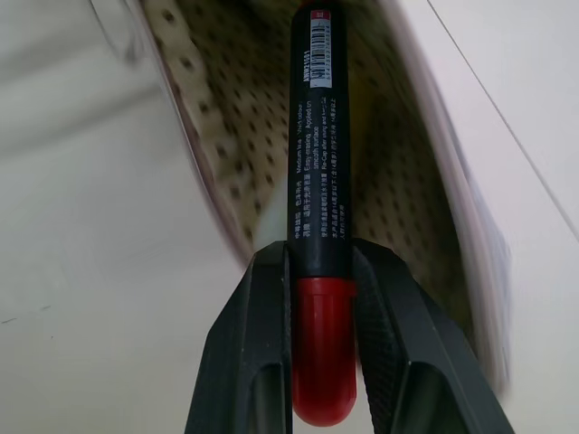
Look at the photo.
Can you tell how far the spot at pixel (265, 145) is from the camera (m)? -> Roughly 0.124 m from the viewpoint.
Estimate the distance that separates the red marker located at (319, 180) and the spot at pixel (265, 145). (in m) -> 0.037 m or so.
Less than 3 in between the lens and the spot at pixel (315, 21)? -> no
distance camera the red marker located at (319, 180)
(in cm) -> About 9.5 cm.
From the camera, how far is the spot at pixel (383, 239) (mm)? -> 120 mm.
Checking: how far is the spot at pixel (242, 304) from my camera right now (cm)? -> The spot at pixel (242, 304) sits about 6.9 cm away.
